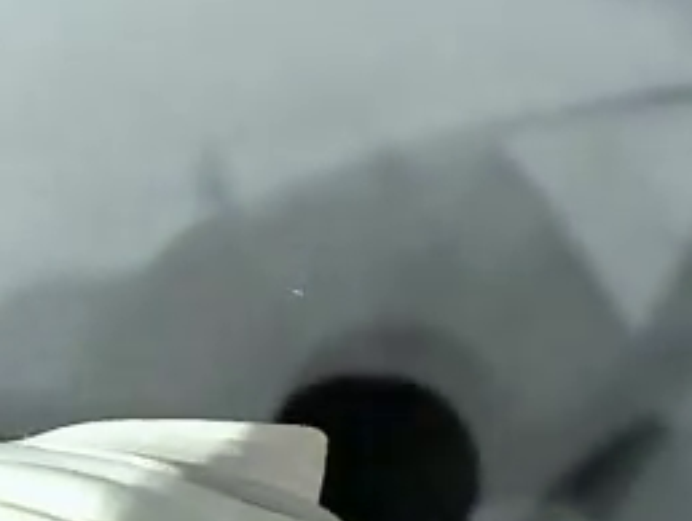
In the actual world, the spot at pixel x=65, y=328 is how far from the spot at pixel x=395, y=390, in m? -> 0.11 meters.
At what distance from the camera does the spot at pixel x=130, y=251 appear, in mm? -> 177 millimeters.
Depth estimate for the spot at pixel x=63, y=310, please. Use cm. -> 17 centimeters.
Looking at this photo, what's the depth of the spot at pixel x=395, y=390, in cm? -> 17 centimeters.
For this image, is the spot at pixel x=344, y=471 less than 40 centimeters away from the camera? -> Yes.
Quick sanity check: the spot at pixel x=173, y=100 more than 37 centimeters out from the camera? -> No.
